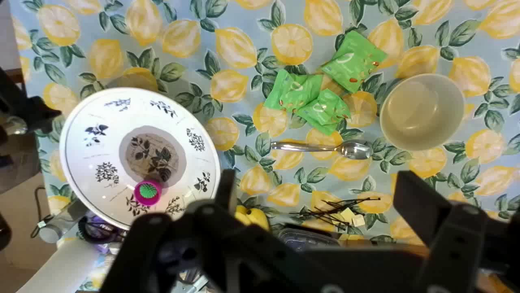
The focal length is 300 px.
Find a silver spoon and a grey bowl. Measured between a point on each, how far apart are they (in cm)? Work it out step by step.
Silver spoon: pixel (313, 147), depth ≈ 63.6 cm
Grey bowl: pixel (422, 112), depth ≈ 58.0 cm
Offset across the image ≈ 21.5 cm
Depth offset = 63.6 - 58.0 = 5.6 cm
Total distance = sqrt(offset across the image^2 + depth offset^2) = sqrt(21.5^2 + 5.6^2) = 22.2 cm
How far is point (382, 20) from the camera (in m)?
0.537
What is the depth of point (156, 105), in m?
0.599
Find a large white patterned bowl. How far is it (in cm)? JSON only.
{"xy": [102, 134], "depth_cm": 63.9}
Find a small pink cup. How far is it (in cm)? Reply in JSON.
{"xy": [147, 193], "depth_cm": 66.7}
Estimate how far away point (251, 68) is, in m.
0.586
